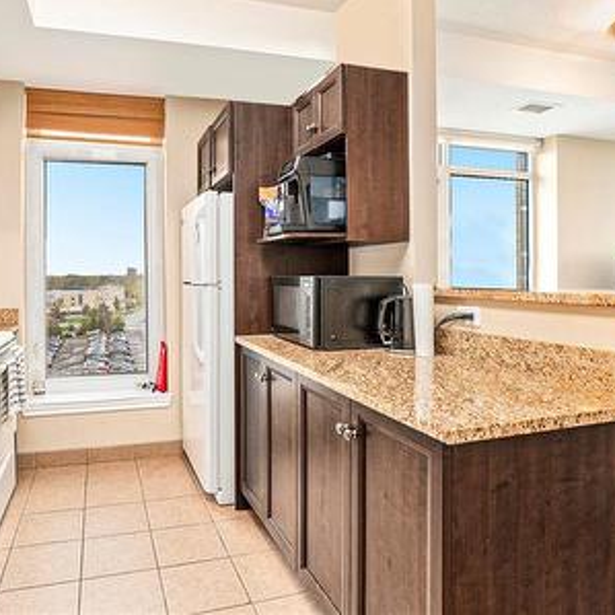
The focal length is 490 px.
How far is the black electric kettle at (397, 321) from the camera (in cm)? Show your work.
Edge pixels: (403, 284), (404, 350)
Physical span ≈ 29.0 cm
Span in pixels = sqrt((404 - 403)^2 + (350 - 284)^2) = 66 px
Distance = focal length * physical span / span in pixels = 490 * 29.0 / 66 = 215.3 cm
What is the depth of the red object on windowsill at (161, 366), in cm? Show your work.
Edge pixels: (162, 340), (162, 393)
Physical span ≈ 38.2 cm
Span in pixels = 393 - 340 = 53 px
Distance = focal length * physical span / span in pixels = 490 * 38.2 / 53 = 353.2 cm
